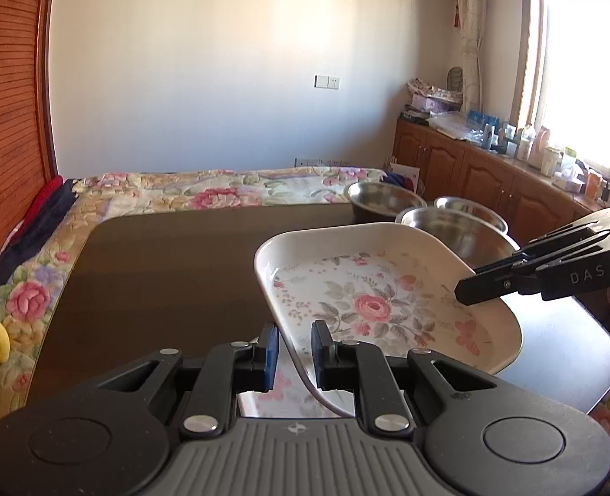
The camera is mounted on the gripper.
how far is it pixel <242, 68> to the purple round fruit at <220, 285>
I'd need a view that shows the purple round fruit, and this one doesn't.
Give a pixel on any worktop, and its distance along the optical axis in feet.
<173, 265>, 1.1 feet
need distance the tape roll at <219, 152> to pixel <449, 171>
I don't see a tape roll.
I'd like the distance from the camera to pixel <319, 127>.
6.7 feet.
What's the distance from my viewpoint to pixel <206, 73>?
5.5 feet.
